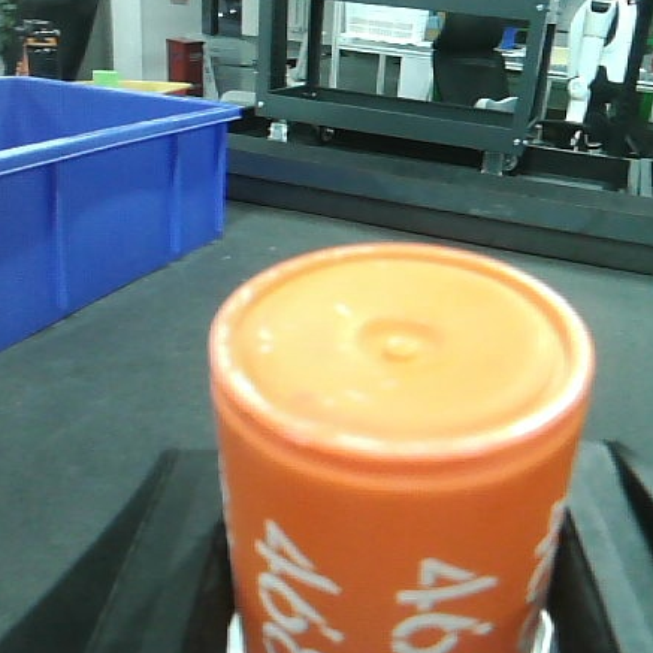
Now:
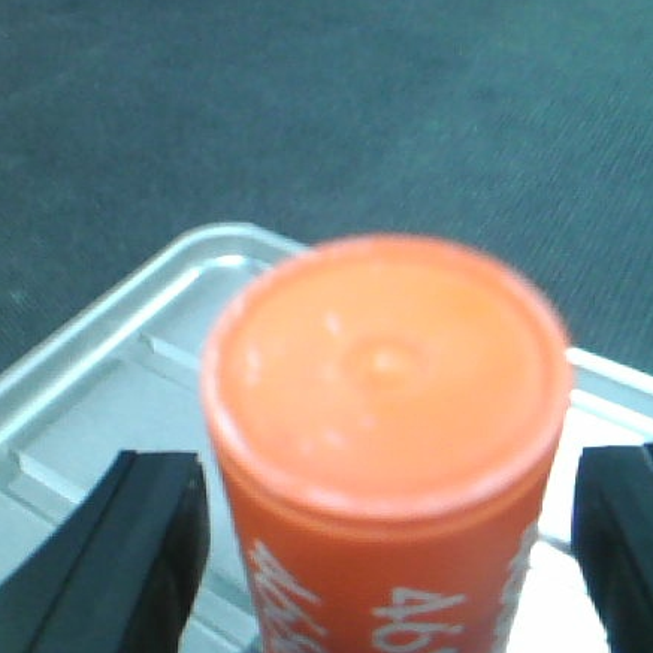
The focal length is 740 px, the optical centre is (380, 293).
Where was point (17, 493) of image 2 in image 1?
hidden
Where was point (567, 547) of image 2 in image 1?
hidden
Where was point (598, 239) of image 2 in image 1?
hidden
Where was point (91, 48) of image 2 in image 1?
[100, 397]
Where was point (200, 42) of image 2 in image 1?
[163, 391]
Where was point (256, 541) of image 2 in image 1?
moved
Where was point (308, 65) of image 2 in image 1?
hidden
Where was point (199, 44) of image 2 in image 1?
[162, 392]
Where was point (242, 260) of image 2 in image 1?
hidden
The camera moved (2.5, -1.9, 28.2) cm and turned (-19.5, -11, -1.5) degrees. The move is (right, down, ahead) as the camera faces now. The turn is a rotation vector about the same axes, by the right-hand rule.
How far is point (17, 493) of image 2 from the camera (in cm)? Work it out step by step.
Same point in image 1: hidden, so can't triangulate
Depth by eye ≈ 16.9 cm
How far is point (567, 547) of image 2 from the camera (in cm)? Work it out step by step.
Same point in image 1: hidden, so can't triangulate
Depth by eye ≈ 16.1 cm
